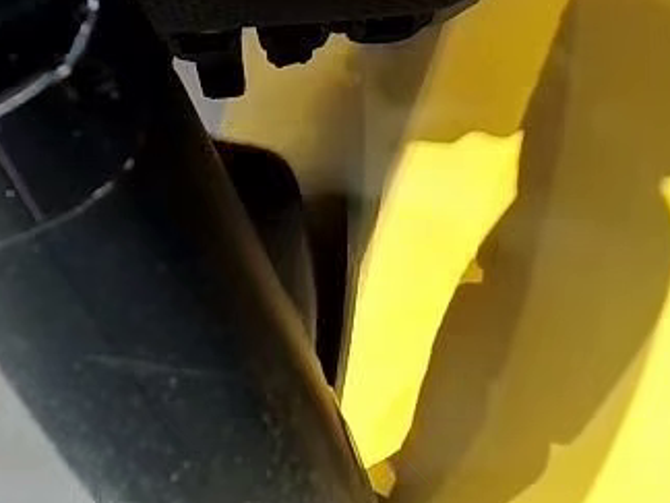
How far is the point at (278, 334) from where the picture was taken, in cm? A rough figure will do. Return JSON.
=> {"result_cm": 7}
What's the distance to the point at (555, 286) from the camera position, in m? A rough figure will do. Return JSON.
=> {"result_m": 0.12}
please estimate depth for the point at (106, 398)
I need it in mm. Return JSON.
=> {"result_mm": 60}
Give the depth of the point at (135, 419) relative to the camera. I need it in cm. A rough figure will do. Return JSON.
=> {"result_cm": 6}
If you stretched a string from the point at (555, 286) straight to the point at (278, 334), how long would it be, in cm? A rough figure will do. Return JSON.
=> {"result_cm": 6}
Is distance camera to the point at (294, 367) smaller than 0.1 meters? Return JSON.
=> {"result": true}
